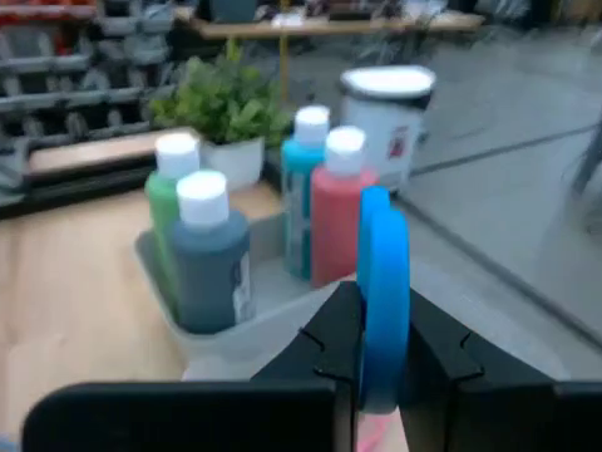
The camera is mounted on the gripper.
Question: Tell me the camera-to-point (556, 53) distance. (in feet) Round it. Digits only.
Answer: 17

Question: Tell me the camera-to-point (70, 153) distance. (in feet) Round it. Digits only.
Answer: 2

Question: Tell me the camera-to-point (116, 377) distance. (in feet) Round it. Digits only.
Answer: 1

